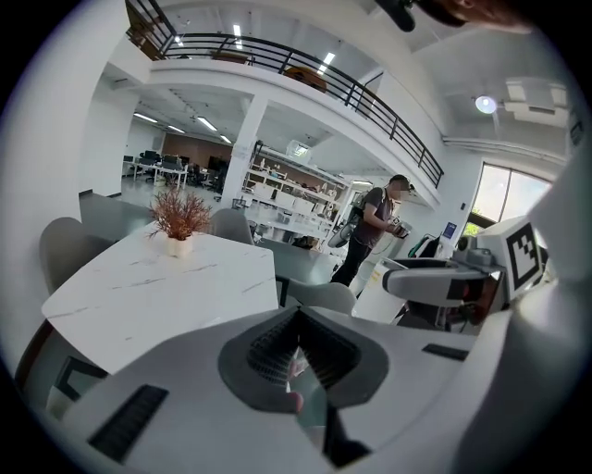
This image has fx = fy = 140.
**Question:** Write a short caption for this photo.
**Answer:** Fisheye view of a bright two-level workspace

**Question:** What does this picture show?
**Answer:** A wide-angle view from a robot's gripper shows a bright open workspace with a marble-patterned white table holding a reddish plant, grey chairs, a person standing near other equipment, and a railed upper level.

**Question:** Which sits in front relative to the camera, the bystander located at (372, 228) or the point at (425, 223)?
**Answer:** The bystander located at (372, 228)

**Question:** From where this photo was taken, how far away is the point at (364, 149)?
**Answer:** 2.32 m

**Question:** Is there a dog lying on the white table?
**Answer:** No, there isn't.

